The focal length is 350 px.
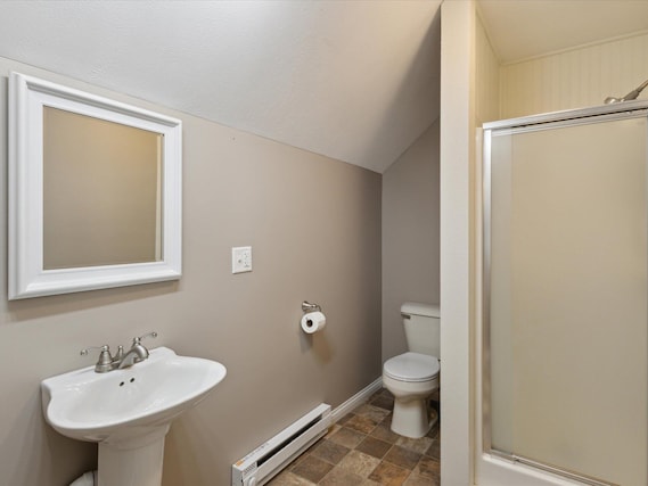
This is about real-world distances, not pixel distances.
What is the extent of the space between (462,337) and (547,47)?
191 cm

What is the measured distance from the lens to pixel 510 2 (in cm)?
179

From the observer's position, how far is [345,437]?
2274mm

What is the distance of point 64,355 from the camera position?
3.82ft

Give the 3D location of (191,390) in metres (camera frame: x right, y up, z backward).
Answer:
(-0.46, -0.51, -1.24)

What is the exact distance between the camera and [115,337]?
4.24 ft

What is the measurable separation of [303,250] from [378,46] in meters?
1.20

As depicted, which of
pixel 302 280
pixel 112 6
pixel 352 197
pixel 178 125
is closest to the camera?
pixel 112 6

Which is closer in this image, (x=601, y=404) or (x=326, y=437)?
(x=601, y=404)

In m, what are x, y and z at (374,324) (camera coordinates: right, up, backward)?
(0.42, -0.68, -2.95)

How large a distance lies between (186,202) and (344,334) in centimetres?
154

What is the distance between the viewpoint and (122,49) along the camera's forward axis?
1.21m

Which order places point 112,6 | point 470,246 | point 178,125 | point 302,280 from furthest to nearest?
1. point 302,280
2. point 470,246
3. point 178,125
4. point 112,6

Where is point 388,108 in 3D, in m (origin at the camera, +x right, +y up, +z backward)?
(0.43, 0.88, -2.33)

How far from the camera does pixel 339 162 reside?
8.15 ft

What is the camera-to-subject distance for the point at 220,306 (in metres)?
1.68

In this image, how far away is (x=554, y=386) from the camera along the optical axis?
5.38 ft

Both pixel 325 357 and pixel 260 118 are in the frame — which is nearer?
pixel 260 118

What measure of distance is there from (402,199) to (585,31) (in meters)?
1.51

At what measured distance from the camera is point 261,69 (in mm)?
1587

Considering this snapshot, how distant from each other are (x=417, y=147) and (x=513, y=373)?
1.81 m

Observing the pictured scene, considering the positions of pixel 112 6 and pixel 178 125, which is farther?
pixel 178 125

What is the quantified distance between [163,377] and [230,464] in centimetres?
72
